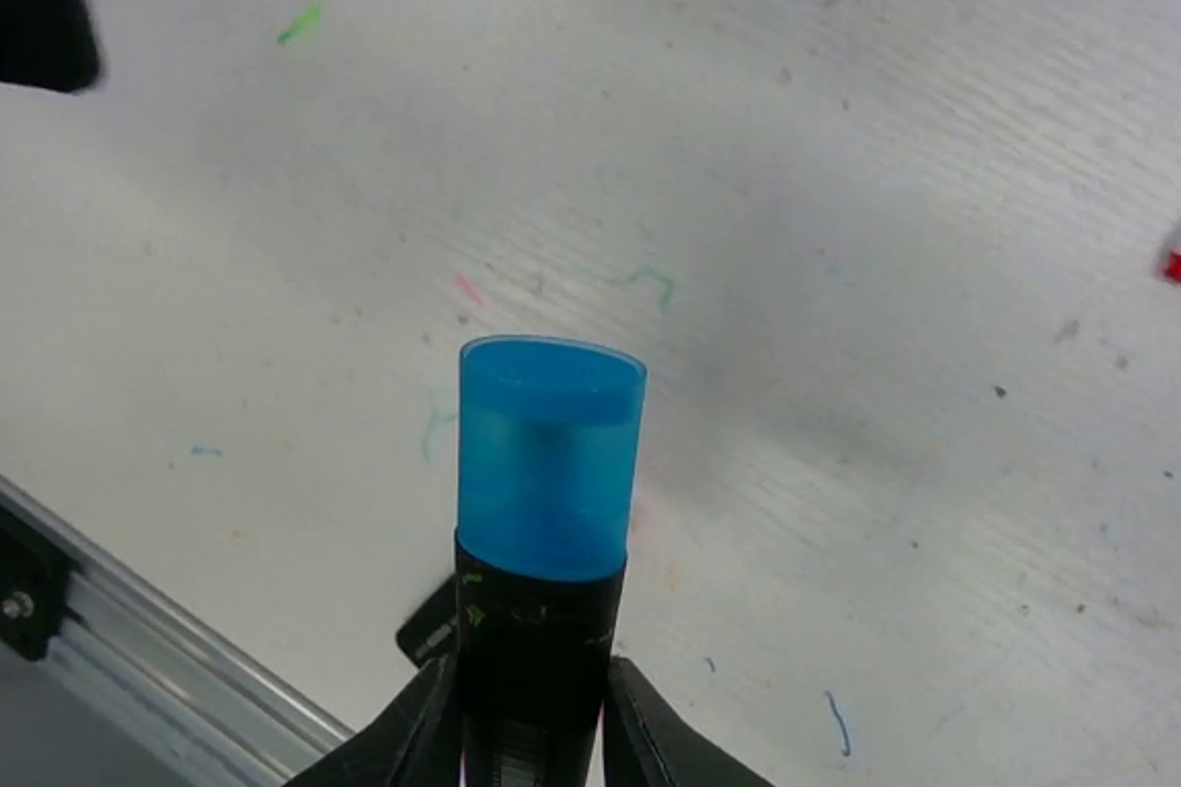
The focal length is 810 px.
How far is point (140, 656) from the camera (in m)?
0.38
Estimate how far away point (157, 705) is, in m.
0.39
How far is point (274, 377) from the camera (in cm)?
30.3
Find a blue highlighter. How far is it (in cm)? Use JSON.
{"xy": [549, 405], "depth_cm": 10.6}
